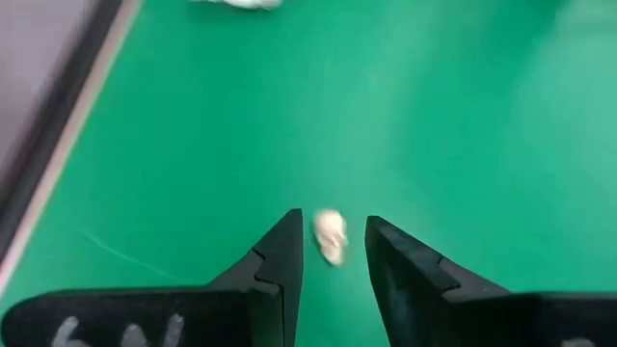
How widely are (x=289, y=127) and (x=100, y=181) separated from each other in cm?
10.4

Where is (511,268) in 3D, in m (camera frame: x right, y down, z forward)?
(0.108, 0.051, 0.167)

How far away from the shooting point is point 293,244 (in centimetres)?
8.4

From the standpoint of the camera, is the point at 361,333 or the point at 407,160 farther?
the point at 407,160

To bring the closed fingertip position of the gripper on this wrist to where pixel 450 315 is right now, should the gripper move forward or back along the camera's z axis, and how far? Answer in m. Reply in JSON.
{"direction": "back", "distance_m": 0.051}

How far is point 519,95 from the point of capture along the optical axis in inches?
8.05

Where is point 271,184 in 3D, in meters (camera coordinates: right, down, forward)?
(-0.021, 0.005, 0.168)

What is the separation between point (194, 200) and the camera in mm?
164

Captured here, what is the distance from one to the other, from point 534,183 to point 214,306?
210mm

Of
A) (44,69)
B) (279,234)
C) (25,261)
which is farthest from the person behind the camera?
(44,69)

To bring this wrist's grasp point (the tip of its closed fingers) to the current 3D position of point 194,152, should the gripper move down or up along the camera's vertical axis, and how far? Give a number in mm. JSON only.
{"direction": "up", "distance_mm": 30}

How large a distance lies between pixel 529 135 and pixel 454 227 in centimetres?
8.5

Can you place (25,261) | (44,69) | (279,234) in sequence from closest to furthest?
(279,234)
(25,261)
(44,69)

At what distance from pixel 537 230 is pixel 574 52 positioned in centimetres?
13.8

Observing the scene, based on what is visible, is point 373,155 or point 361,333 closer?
point 361,333

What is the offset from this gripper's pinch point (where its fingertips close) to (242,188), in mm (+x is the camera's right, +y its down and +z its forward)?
(-47, -11, 57)

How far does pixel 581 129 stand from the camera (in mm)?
201

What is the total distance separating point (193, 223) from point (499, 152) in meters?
0.183

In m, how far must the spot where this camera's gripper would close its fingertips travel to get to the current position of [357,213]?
0.059

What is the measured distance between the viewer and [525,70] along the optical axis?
0.211m

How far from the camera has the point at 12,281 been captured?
0.469 ft

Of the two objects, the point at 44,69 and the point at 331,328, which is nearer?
the point at 331,328

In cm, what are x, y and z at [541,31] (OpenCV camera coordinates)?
(16.5, -10.3, 22.3)

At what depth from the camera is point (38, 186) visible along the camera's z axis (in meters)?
0.157

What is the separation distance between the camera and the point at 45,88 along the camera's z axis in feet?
0.569

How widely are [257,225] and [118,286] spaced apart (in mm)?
72

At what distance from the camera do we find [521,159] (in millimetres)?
192
